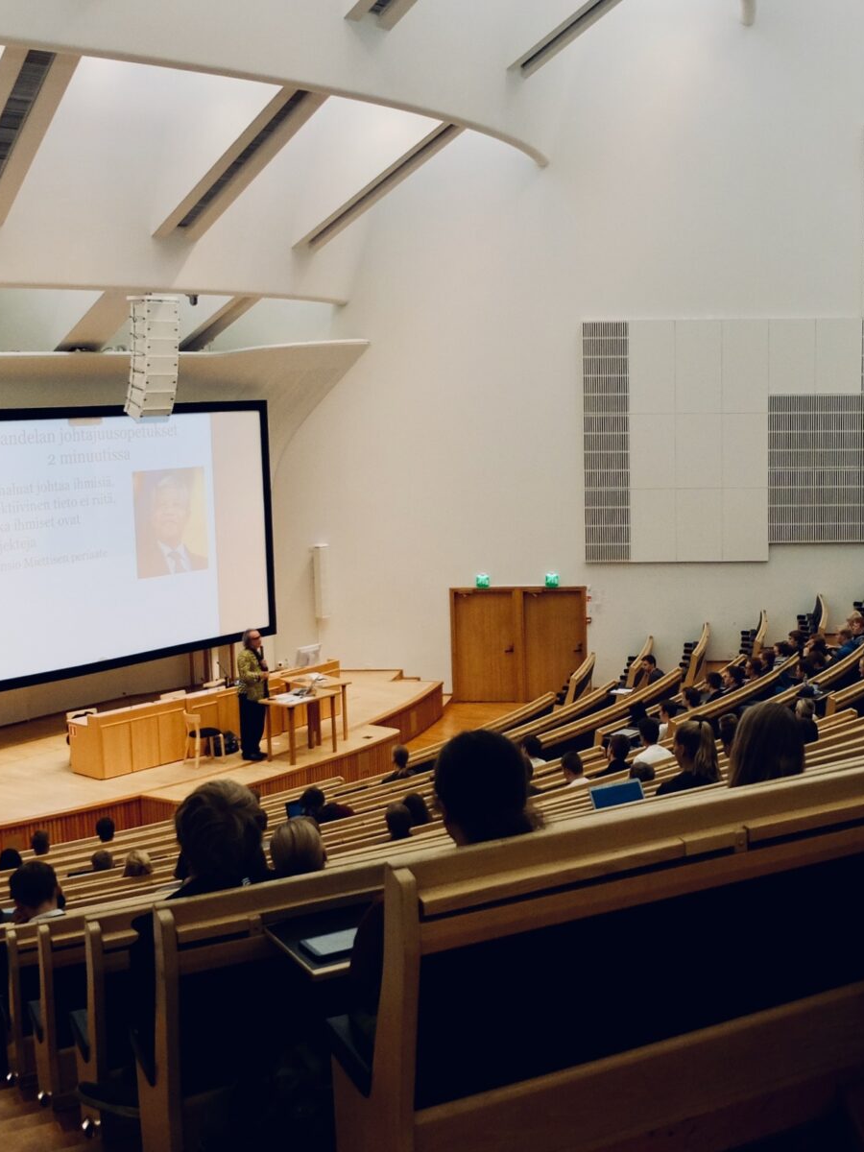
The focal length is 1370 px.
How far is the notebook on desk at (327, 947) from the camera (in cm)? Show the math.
Edge pixels: (298, 943), (357, 928)
Real size ≈ 11.5 cm
Size in pixels = √((357 − 298)² + (943 − 928)²) = 61 px
Distance = focal length × real size / size in pixels = 1370 × 11.5 / 61 = 258.3 cm
